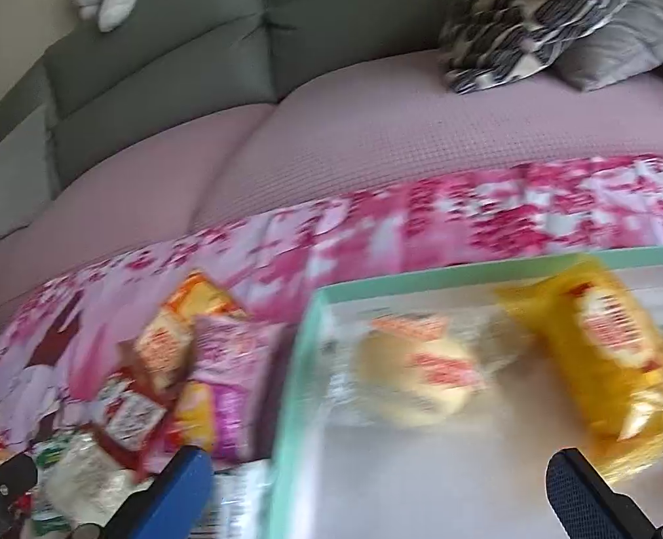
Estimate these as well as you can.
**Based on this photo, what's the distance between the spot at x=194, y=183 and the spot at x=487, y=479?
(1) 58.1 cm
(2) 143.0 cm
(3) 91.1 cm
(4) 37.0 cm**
1

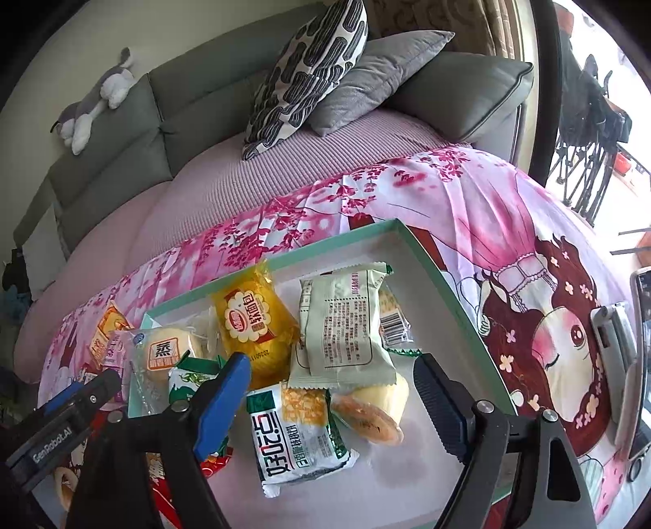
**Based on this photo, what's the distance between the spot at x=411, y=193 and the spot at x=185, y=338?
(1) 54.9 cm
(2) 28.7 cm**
2

